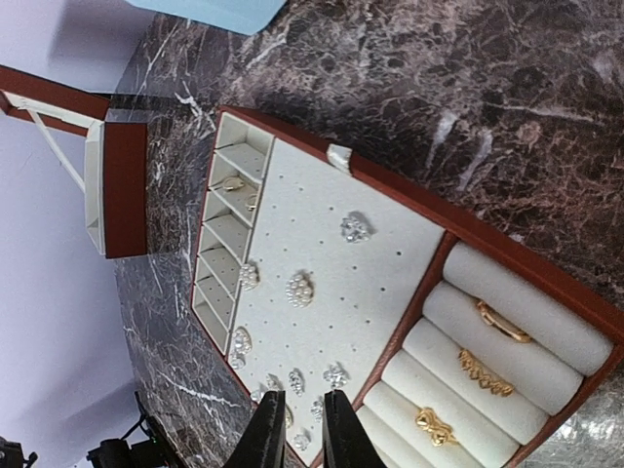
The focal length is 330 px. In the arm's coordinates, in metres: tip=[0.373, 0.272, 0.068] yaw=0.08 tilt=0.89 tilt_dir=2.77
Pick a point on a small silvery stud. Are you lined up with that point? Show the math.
Small silvery stud: at (295, 377)
Where the gripper would land, going straight down: (371, 368)
Gap right in the image ≈ -0.043 m
Gap up in the image ≈ -0.022 m
Image right, in the arm's axes = (cos(yaw), sin(yaw)) = (cos(0.08), sin(0.08)) = (0.997, 0.080)
Image up, in the arm's axes = (-sin(yaw), cos(yaw)) = (-0.080, 0.997)
Move = gap right × image right + gap up × image up = -0.043 × (0.997, 0.080) + (-0.022) × (-0.080, 0.997) = (-0.041, -0.025) m
Target = tip + move = (0.373, 0.272) + (-0.041, -0.025) = (0.332, 0.247) m
Distance to move = √((-0.041)² + (-0.025)²) = 0.048 m
Lined up (within 0.02 m)? 0.048 ≥ 0.02, so no
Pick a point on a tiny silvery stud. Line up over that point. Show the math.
Tiny silvery stud: at (356, 229)
Where the gripper would land, going straight down: (371, 368)
Gap right in the image ≈ -0.007 m
Gap up in the image ≈ 0.051 m
Image right, in the arm's axes = (cos(yaw), sin(yaw)) = (cos(0.08), sin(0.08)) = (0.997, 0.080)
Image up, in the arm's axes = (-sin(yaw), cos(yaw)) = (-0.080, 0.997)
Move = gap right × image right + gap up × image up = -0.007 × (0.997, 0.080) + 0.051 × (-0.080, 0.997) = (-0.011, 0.050) m
Target = tip + move = (0.373, 0.272) + (-0.011, 0.050) = (0.362, 0.322) m
Distance to move = √((-0.011)² + 0.050²) = 0.051 m
Lined up to begin with (within 0.02 m)? 0.051 ≥ 0.02, so no
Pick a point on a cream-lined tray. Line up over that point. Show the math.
Cream-lined tray: at (391, 317)
Where the gripper would land, going straight down: (371, 368)
Gap right in the image ≈ 0.008 m
Gap up in the image ≈ 0.022 m
Image right, in the arm's axes = (cos(yaw), sin(yaw)) = (cos(0.08), sin(0.08)) = (0.997, 0.080)
Image up, in the arm's axes = (-sin(yaw), cos(yaw)) = (-0.080, 0.997)
Move = gap right × image right + gap up × image up = 0.008 × (0.997, 0.080) + 0.022 × (-0.080, 0.997) = (0.006, 0.023) m
Target = tip + move = (0.373, 0.272) + (0.006, 0.023) = (0.379, 0.295) m
Distance to move = √(0.006² + 0.023²) = 0.024 m
Lined up to begin with (within 0.02 m)? 0.024 ≥ 0.02, so no
